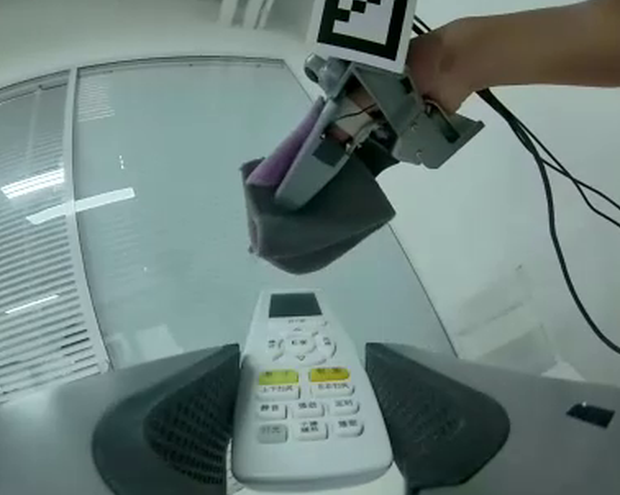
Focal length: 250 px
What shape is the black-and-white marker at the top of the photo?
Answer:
It looks square, though its top is cut off by the edge of the photo.
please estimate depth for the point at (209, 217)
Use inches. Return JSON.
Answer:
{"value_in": 29.1}
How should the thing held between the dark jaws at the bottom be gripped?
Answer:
Gently by its sides, avoiding the buttons.
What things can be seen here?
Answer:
A remote control, grey cloth, two grippers, a hand, black cables, a glass panel and blinds.
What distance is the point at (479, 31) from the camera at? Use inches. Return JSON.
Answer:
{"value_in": 4.5}
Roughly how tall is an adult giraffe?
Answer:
An adult giraffe is usually about 4.3 to 5.5 metres tall.
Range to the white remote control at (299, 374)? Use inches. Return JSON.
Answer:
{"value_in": 3.5}
